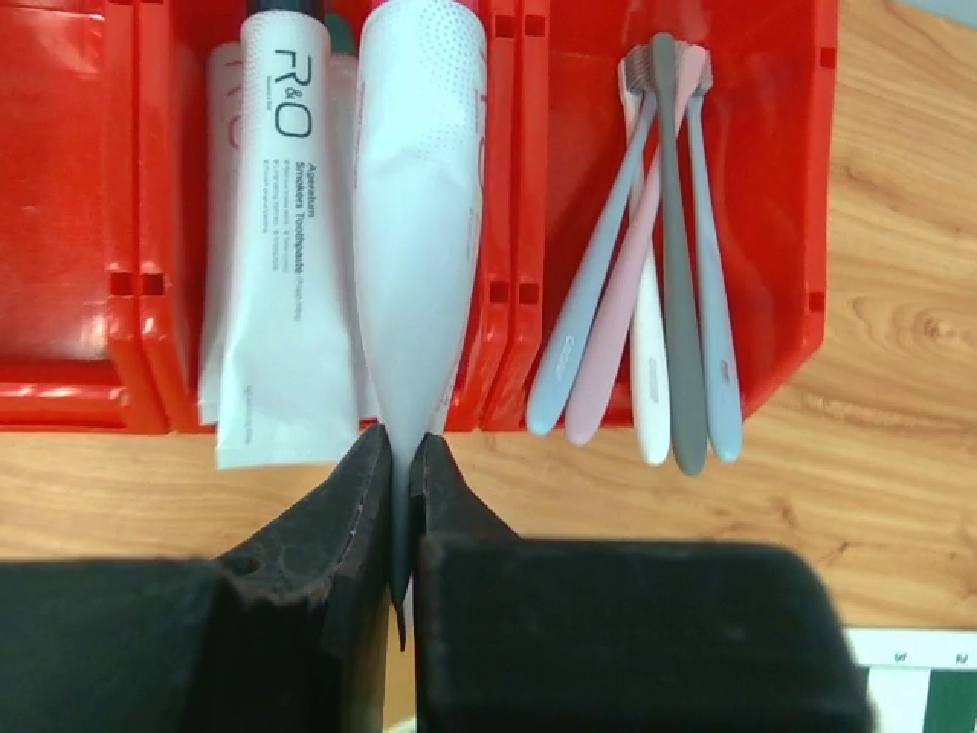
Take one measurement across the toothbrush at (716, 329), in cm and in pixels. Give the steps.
Physical size ≈ 16.2 cm
Edge pixels: (696, 87), (728, 461)
Size in pixels = sqrt((728 - 696)^2 + (461 - 87)^2) = 375 px
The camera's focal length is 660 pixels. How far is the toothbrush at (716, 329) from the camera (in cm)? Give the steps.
Distance from the camera = focal length * physical size / size in pixels = 660 * 16.2 / 375 = 28.5 cm
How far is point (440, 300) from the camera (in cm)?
13.8
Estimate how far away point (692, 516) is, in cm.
32.5
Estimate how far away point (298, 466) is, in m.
0.294
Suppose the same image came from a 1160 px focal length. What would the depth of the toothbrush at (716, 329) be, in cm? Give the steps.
Distance from the camera = focal length * physical size / size in pixels = 1160 * 16.2 / 375 = 50.1 cm
